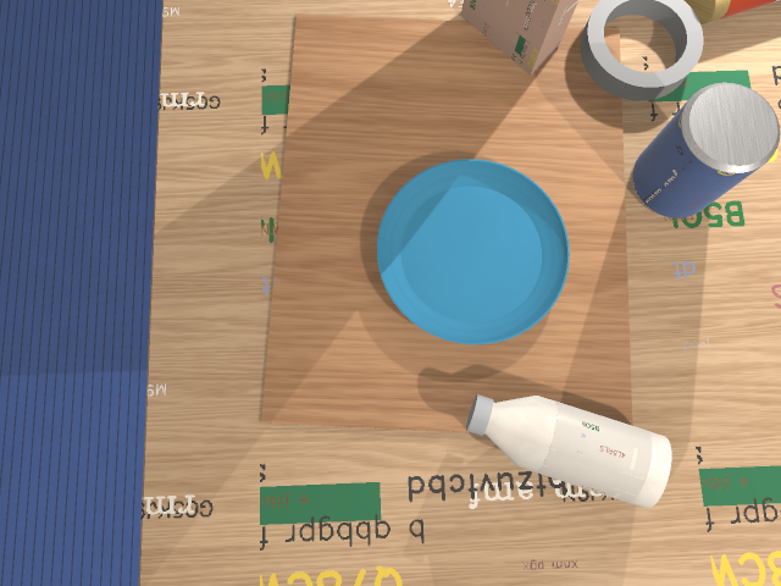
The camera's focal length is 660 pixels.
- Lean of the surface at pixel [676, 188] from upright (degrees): 0°
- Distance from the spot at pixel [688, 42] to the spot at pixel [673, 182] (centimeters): 15.9 cm
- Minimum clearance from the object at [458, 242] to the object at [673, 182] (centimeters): 7.8 cm
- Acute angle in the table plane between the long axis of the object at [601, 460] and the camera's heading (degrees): 74°
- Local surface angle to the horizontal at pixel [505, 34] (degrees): 90°
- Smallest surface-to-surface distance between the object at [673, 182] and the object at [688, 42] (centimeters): 4.3 cm
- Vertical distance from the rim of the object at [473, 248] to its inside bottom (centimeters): 1.2 cm
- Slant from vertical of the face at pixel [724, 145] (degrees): 90°
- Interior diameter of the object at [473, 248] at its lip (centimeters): 16.2 cm
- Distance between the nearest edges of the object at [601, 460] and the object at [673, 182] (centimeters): 19.1 cm
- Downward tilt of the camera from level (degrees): 77°
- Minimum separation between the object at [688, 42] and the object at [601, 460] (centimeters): 29.3 cm
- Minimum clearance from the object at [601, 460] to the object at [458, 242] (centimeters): 4.3 cm
